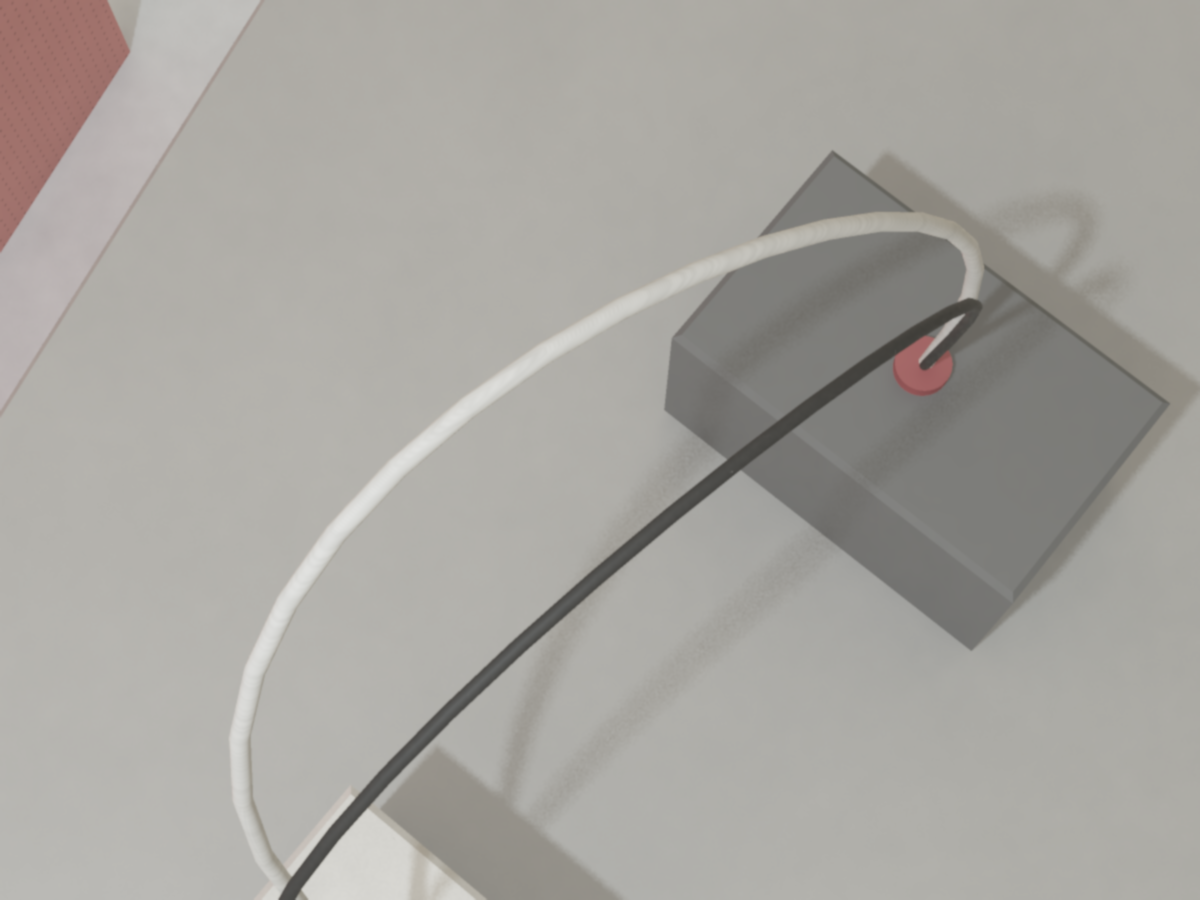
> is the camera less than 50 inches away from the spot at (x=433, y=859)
yes
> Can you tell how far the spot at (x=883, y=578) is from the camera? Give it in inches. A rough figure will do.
29 inches
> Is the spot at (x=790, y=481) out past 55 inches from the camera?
no
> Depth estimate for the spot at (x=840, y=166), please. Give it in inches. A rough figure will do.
27 inches
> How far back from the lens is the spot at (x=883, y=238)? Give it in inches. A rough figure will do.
27 inches
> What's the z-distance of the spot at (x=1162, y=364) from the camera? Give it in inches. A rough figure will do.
29 inches
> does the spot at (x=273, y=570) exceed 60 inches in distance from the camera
no
